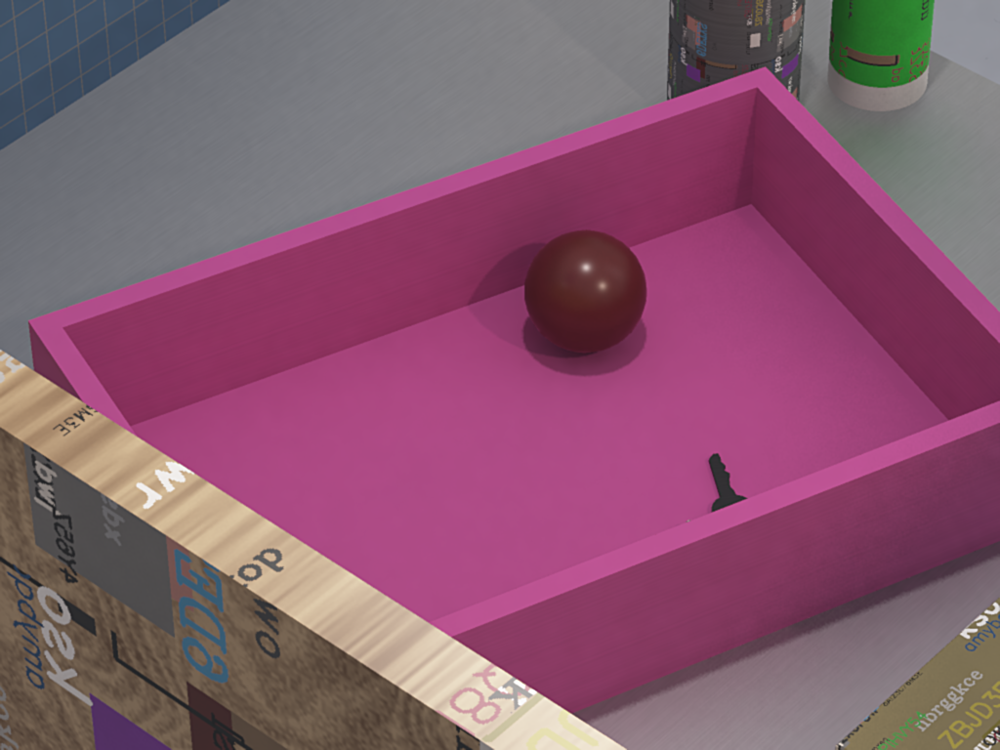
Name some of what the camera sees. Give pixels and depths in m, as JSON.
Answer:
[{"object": "ball", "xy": [585, 291], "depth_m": 1.781}]

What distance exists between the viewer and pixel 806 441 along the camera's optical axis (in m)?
1.775

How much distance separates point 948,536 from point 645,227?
0.249 metres

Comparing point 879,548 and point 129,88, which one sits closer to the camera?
point 879,548

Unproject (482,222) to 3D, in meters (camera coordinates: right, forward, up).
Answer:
(-0.008, 1.816, 0.071)

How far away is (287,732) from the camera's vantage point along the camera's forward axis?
96.4 centimetres

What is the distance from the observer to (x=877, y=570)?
5.581ft

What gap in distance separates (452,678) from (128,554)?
0.101 metres

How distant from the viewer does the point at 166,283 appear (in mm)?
1748

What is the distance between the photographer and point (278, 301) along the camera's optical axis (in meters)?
1.782

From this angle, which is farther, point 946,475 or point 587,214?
point 587,214

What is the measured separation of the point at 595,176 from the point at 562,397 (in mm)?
111

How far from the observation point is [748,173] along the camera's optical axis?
1885 mm

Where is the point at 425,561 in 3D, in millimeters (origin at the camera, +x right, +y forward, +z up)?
(-33, 1720, -82)

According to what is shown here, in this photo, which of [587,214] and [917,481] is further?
[587,214]

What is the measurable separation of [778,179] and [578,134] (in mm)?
105

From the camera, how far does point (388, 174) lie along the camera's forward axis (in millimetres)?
1922

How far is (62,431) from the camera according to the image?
0.981m
